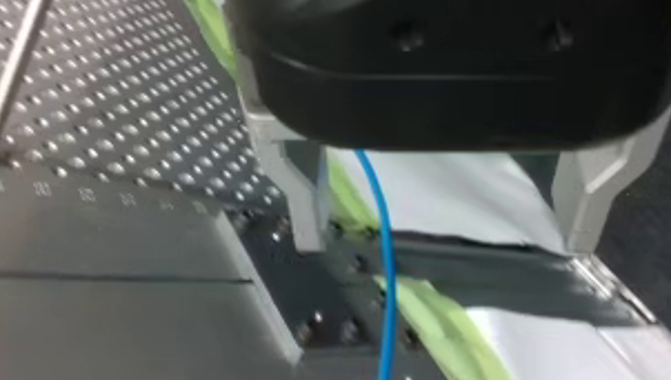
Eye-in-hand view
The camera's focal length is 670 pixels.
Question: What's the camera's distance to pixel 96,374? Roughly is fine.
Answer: 253 mm

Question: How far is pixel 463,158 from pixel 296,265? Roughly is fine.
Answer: 390 mm

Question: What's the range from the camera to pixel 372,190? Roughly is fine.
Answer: 489 mm

